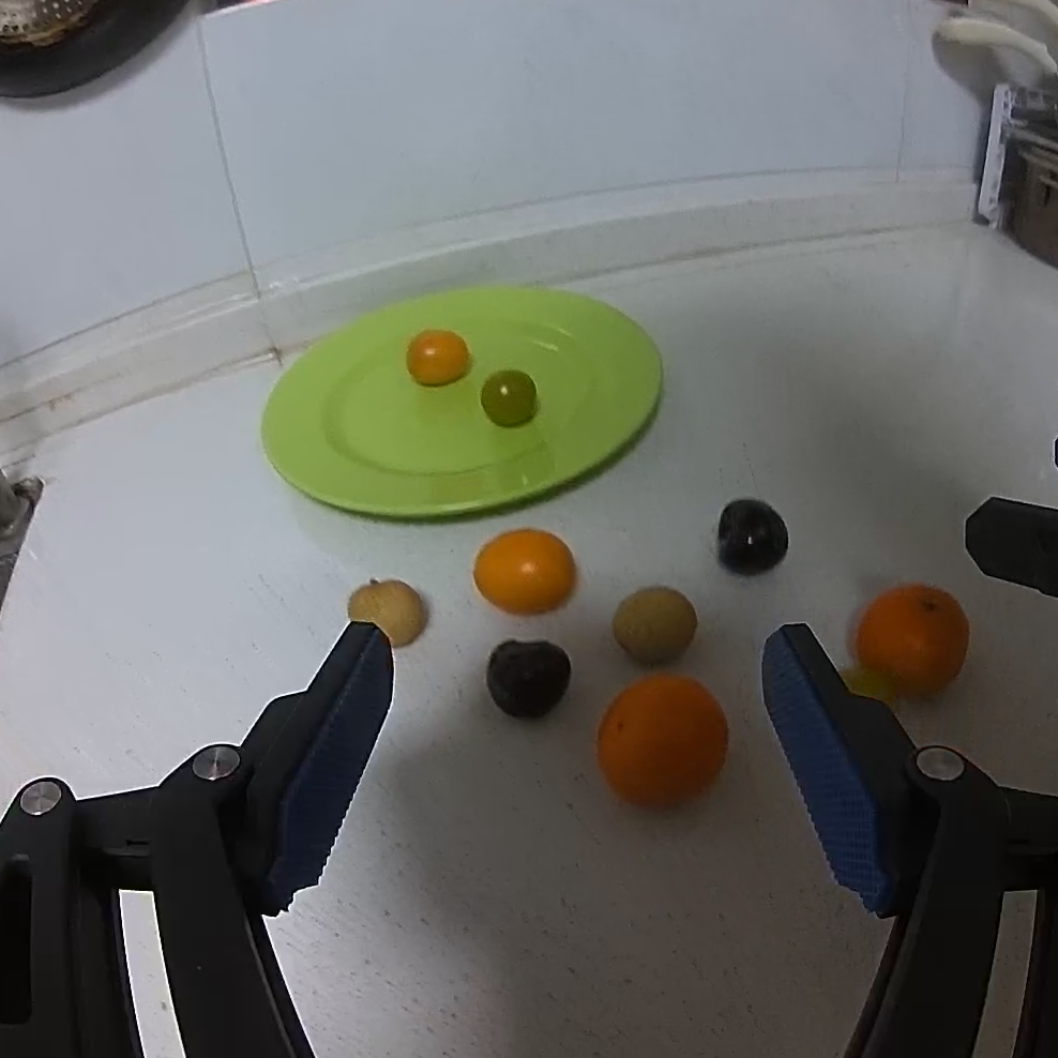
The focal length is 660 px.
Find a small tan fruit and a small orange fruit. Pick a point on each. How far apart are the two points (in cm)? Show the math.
Small tan fruit: pixel (384, 604), depth: about 22.3 cm
Small orange fruit: pixel (522, 570), depth: about 23.0 cm
Offset across the image: about 5.0 cm
Depth offset = 23.0 - 22.3 = 0.7 cm
Straight-line distance = sqrt(offset across the image^2 + depth offset^2) = sqrt(5.0^2 + 0.7^2) = 5.0 cm
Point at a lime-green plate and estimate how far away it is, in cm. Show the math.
Pixel: (356, 429)
Opposite edges: (261, 435), (659, 369)
Apparent size = sqrt((659 - 261)^2 + (435 - 369)^2) = 403 px
Actual size: about 21.1 cm
Distance = focal length * actual size / apparent size = 660 * 21.1 / 403 = 34.6 cm
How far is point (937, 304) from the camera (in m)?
0.437
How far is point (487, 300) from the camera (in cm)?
42.1
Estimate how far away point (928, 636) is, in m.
0.185
